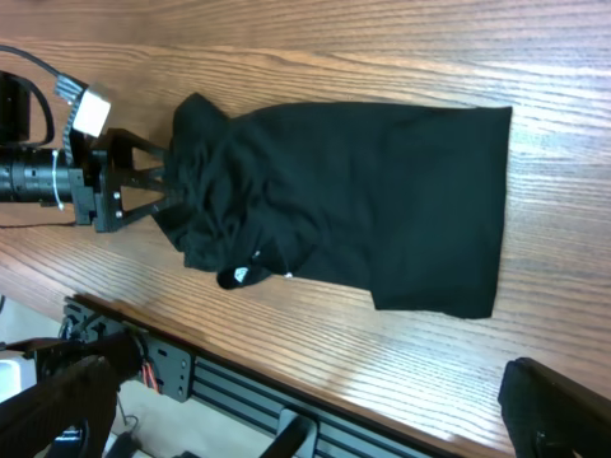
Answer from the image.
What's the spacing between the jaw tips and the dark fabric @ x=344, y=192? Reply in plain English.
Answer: Looks like 0.321 metres.
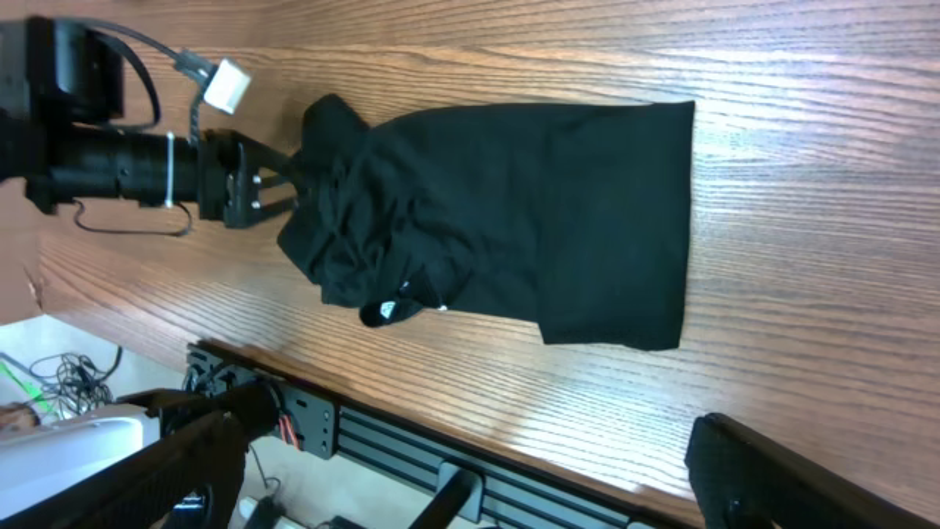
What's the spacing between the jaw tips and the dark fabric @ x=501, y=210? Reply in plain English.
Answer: Looks like 0.321 metres.
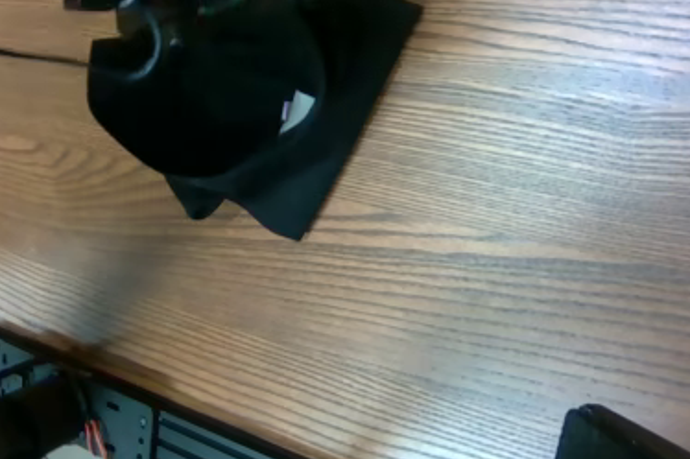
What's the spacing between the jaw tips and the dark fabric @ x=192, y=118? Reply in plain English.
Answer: Looks like 0.369 metres.
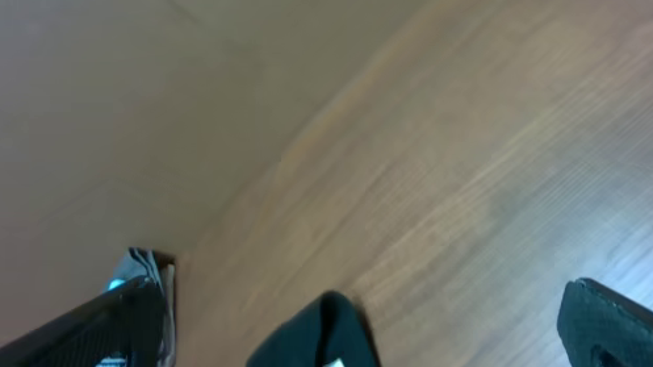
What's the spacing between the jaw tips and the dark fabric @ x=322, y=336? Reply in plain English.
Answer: Looks like 0.441 metres.
